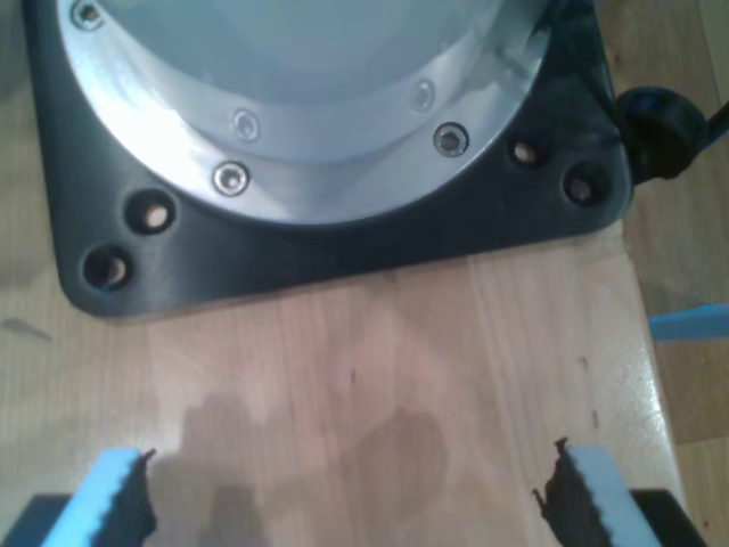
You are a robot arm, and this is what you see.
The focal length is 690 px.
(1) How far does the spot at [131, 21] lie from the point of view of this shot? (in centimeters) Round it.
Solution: 9
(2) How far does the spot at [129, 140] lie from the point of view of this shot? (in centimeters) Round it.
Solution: 16
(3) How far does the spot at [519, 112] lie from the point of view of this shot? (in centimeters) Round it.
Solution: 17
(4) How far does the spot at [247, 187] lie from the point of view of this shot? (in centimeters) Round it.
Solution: 16
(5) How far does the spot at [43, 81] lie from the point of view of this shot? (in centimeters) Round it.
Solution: 18
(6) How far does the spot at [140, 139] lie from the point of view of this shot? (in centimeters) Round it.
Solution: 16
